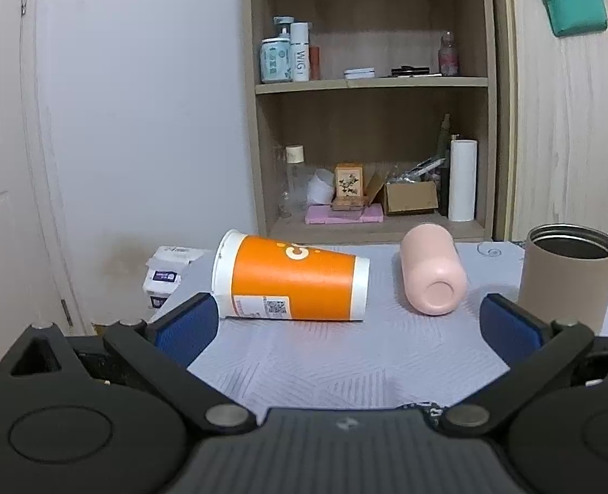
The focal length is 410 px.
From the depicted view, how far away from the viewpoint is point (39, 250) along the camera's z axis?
1.191 meters

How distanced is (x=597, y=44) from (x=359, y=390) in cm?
75.5

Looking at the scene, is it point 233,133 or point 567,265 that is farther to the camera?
point 233,133

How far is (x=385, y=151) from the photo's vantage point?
102.3 cm

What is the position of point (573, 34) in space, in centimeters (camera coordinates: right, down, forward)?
(49.6, -38.4, 55.9)

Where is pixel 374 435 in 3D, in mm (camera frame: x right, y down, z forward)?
(10, 29, 58)

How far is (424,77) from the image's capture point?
706 mm

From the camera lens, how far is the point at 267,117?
840mm

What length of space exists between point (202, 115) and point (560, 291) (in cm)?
108.8

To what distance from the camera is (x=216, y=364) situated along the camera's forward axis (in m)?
0.330

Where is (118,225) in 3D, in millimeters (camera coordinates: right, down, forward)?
(-636, -60, 1296)

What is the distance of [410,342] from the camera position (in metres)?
0.339

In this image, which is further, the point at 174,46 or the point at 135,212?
the point at 135,212

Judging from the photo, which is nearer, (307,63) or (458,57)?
(307,63)

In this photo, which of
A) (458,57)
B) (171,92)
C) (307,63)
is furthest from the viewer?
(171,92)

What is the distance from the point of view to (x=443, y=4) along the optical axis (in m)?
0.854

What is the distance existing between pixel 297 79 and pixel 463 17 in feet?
1.366

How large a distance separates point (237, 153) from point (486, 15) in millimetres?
770

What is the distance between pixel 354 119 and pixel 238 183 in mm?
399

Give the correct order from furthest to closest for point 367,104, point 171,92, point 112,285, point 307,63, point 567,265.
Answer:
1. point 112,285
2. point 171,92
3. point 367,104
4. point 307,63
5. point 567,265

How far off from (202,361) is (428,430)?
0.995 feet

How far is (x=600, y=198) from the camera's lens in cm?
67.1

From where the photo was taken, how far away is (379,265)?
0.492 metres
